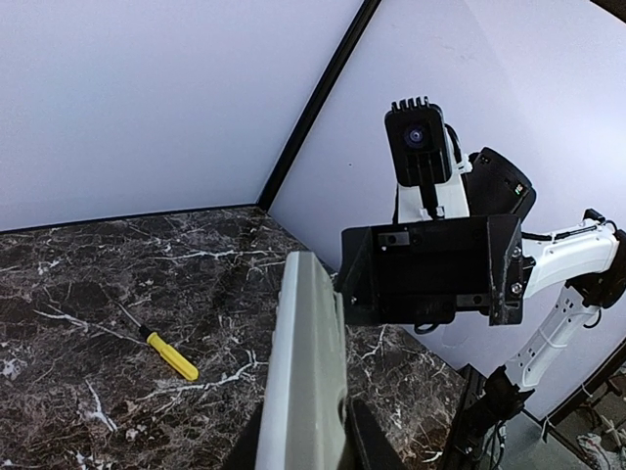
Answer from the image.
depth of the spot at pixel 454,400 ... 58.7 centimeters.
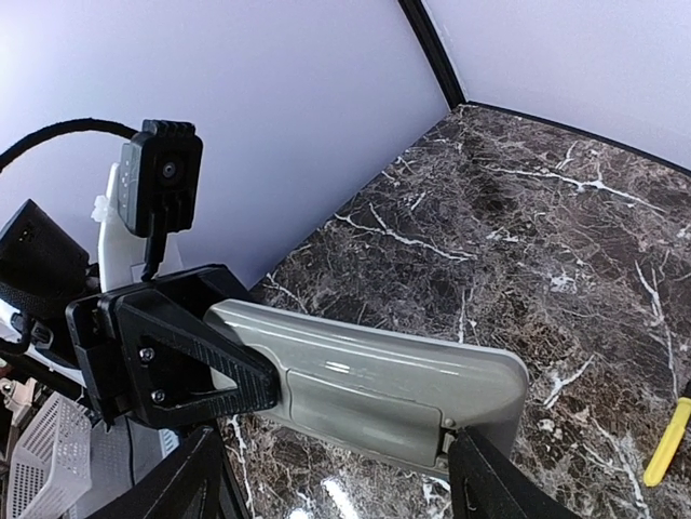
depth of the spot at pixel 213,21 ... 46.4 centimeters.
